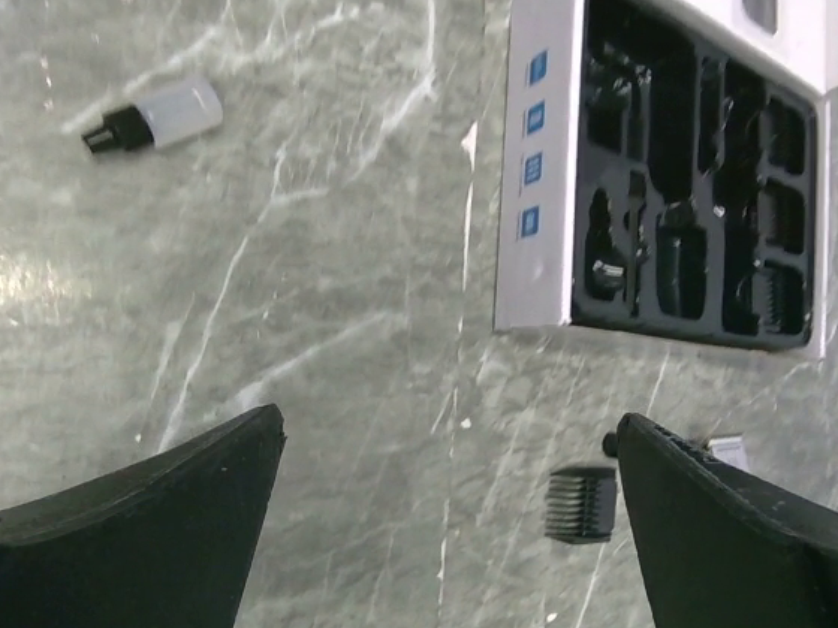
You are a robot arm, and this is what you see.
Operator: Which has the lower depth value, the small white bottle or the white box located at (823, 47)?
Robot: I'd say the small white bottle.
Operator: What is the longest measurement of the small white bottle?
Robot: Around 2.1 inches, longest side.
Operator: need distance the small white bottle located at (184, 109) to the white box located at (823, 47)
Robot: approx 18.3 inches
